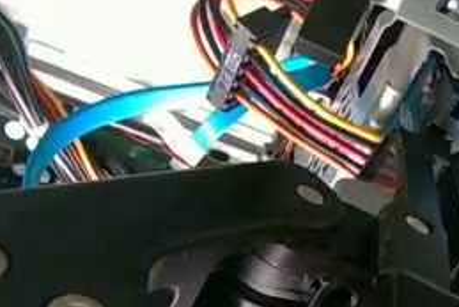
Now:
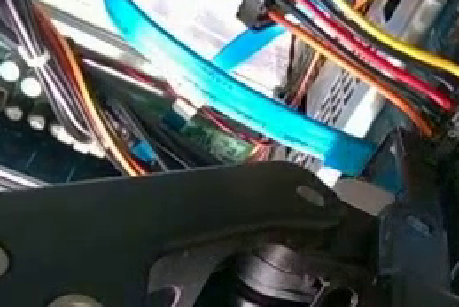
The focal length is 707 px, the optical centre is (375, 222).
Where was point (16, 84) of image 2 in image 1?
[22, 141]
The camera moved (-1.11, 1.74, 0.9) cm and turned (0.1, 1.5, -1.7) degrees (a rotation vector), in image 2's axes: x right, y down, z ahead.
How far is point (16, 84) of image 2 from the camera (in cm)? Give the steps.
Same point in image 1: (22, 141)
Lens distortion: small
Corrected for the turn = (22, 141) rotated by (-0.1, -1.5, 1.7) degrees = (1, 130)
Parallax in y = 130 − 84 = 46 px
Pixels from centre = 130 − 222 = -92 px
Depth = (focal length × move down − pixels from centre × move ahead) / parallax = (707 × 1.74 − (-92) × 0.9) / 46 = (1230.18 − (-82.8)) / 46 = 1312.98 / 46 = 28.5 cm
